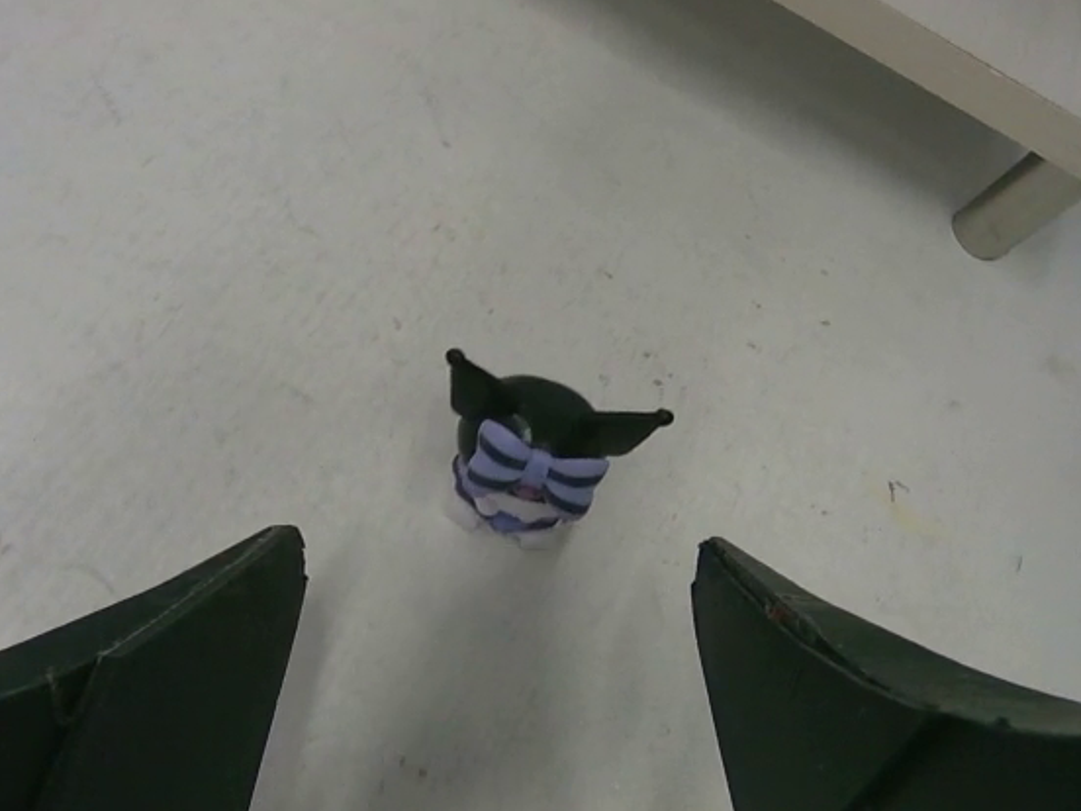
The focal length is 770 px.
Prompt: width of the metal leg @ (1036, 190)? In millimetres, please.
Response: 23 mm.

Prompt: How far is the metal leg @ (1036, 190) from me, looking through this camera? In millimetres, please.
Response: 268 mm.

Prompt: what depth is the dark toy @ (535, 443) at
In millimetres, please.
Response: 170 mm.

